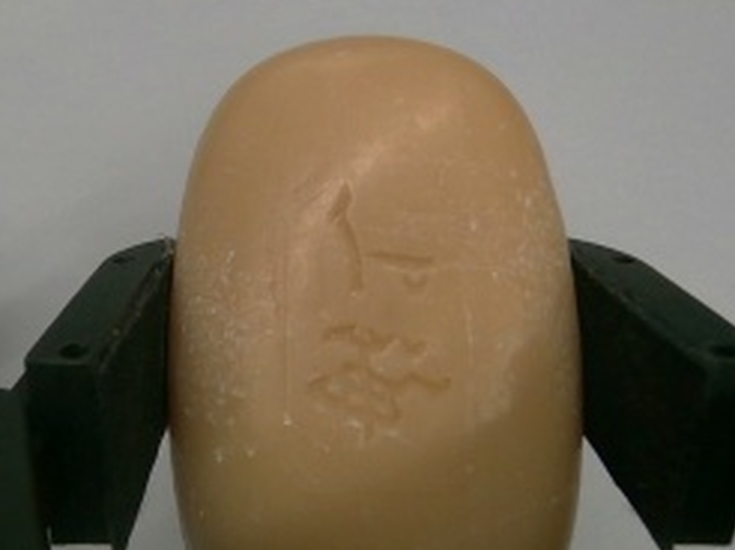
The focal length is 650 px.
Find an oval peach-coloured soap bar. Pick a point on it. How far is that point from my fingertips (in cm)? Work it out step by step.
Where the fingertips would meet: pixel (351, 291), depth ≈ 11.4 cm
Oval peach-coloured soap bar: pixel (377, 413), depth ≈ 7.3 cm
Forward = object depth − fingertip depth = 7.3 − 11.4 = -4.1 cm
Right of the fingertips ≈ 0.0 cm
Down from the fingertips ≈ 1.1 cm
Straight-line distance = √(forward² + right² + down²) = √((-4.1)² + 0.0² + 1.1²) = 4.2 cm
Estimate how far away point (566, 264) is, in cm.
8.6
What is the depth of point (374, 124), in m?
0.083
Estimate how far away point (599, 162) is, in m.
0.211
